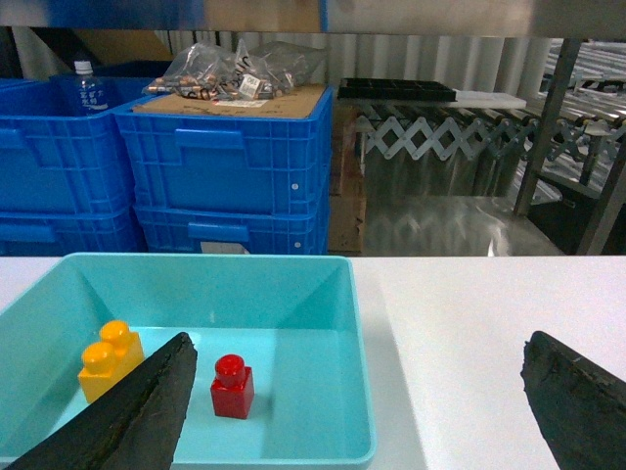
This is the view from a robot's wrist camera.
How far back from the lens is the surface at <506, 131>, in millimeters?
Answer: Approx. 1532 mm
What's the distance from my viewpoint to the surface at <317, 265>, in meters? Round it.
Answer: Approx. 0.44 m
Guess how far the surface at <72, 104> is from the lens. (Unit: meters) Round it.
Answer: Approx. 0.95 m
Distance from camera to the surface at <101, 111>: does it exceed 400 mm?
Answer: Yes
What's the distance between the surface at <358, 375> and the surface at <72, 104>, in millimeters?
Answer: Approx. 999 mm
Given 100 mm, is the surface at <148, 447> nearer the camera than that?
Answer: Yes
